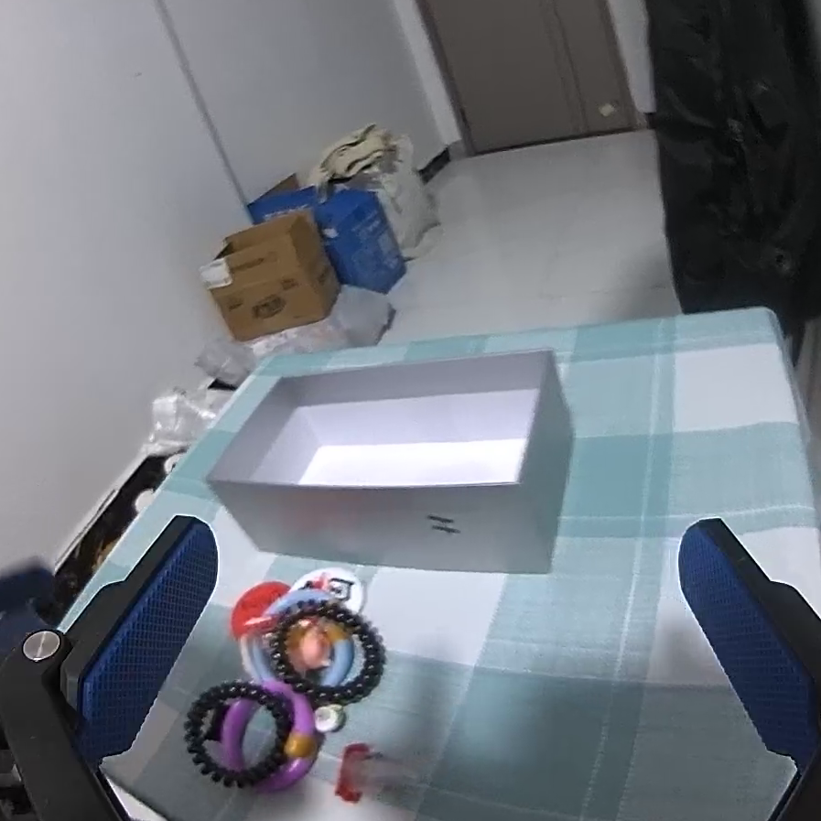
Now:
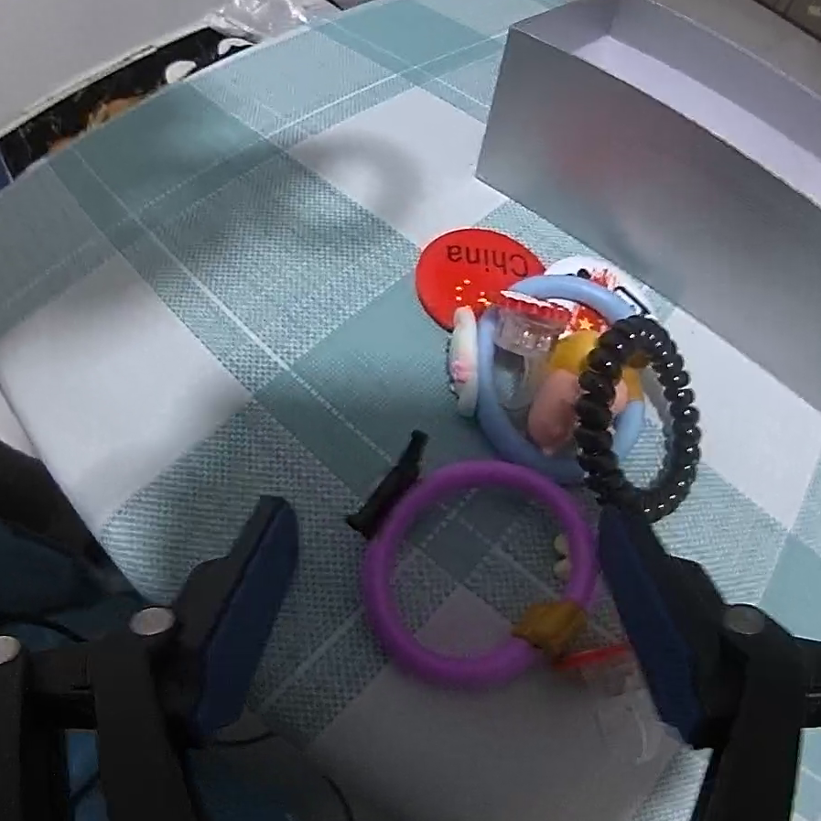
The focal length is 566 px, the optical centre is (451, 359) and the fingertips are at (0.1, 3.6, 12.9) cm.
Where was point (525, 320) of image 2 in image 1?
[259, 632]
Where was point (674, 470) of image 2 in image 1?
[364, 671]
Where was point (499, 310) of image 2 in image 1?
[252, 631]
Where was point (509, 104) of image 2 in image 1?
[243, 513]
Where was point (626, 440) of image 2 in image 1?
[337, 665]
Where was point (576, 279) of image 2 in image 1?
[301, 591]
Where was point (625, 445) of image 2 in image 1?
[338, 667]
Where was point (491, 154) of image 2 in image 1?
[257, 536]
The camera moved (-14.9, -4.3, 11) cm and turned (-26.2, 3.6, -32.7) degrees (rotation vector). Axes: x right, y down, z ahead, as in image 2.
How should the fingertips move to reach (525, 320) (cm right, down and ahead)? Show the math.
Same point in image 1: (259, 632)
Lens distortion: too large to triangulate
Estimated depth ≈ 13.8 cm
Right of the camera = (x − centre x) × depth / focal length = (525 − 451) × 13.8 / 566 = 1.8 cm
Down from the camera = (y − centre y) × depth / focal length = (320 − 359) × 13.8 / 566 = -1.0 cm
From the fingertips = (right, down, depth) − fingertips = (1.8, -1.0, 13.8) − (0.1, 3.6, 12.9) = (1.7, -4.6, 0.9) cm
Between the fingers? no
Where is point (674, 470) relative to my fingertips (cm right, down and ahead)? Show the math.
Same point in image 1: (364, 671)
Lens distortion: too large to triangulate
Estimated depth ≈ 13.8 cm
Right of the camera ≈ 5.8 cm
Down from the camera ≈ 2.9 cm
From the fingertips = (right, down, depth) − fingertips = (5.8, 2.9, 13.8) − (0.1, 3.6, 12.9) = (5.7, -0.7, 0.9) cm
Between the fingers? no
